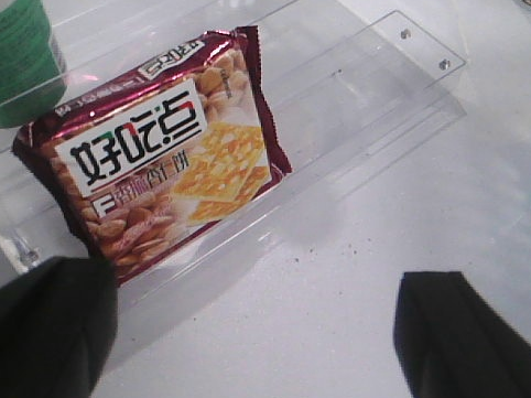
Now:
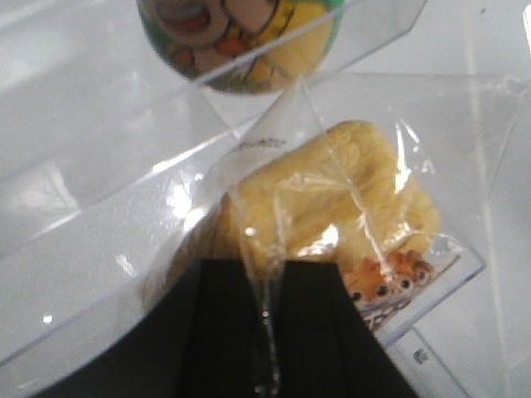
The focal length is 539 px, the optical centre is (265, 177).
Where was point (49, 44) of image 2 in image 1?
out of view
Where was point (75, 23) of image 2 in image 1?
out of view
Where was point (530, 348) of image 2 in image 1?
[487, 45]
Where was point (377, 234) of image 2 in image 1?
out of view
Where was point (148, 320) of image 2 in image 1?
on the gripper
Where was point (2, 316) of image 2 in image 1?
[121, 38]
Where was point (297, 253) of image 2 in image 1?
out of view
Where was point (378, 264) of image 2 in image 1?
out of view
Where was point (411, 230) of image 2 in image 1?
out of view
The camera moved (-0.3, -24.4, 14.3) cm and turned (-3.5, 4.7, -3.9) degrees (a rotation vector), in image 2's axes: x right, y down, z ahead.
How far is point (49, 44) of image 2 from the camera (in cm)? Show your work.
In image 1: out of view, so can't triangulate
Depth by eye ≈ 42.0 cm
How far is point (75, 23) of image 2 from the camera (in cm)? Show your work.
In image 1: out of view, so can't triangulate
Depth by eye ≈ 43.2 cm
